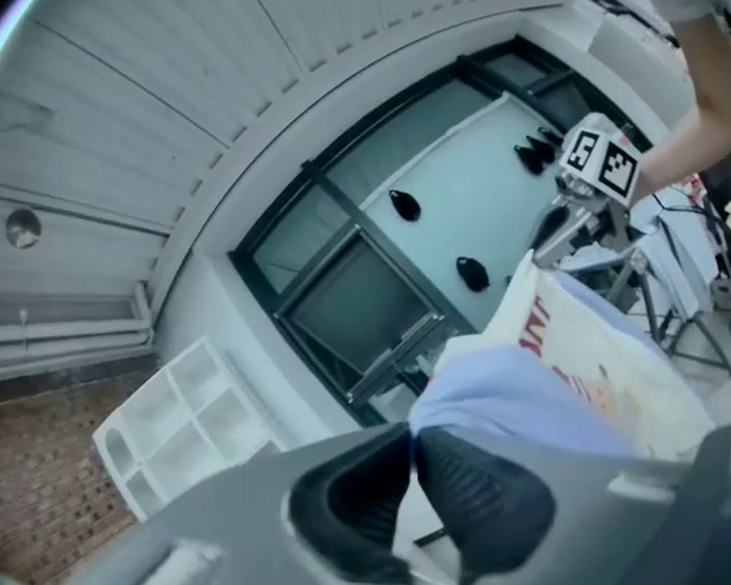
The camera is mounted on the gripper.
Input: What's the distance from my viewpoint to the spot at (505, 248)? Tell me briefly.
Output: Roughly 121cm.
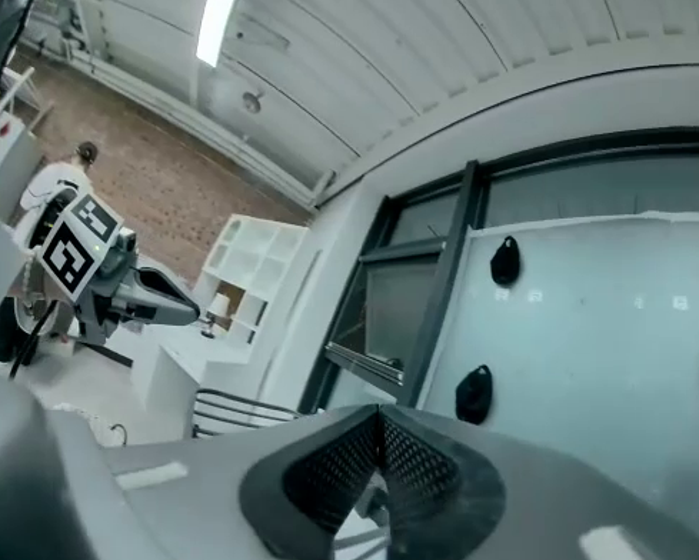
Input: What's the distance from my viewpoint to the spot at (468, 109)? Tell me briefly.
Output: Roughly 105cm.
